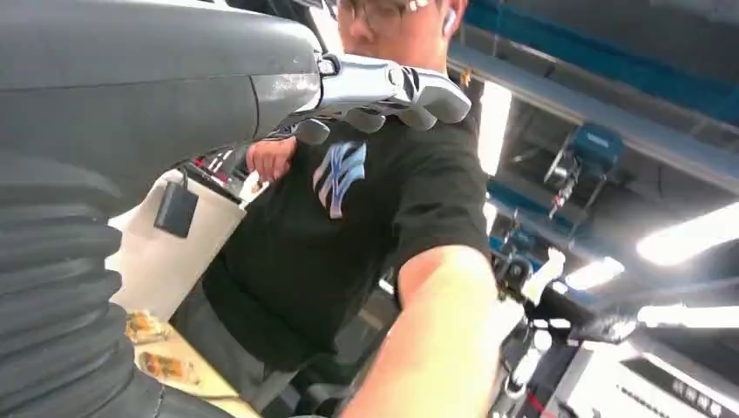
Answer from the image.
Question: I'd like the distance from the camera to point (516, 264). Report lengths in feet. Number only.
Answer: 7.4

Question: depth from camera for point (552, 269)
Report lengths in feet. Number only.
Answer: 6.7

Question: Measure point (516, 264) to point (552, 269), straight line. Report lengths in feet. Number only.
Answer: 0.7

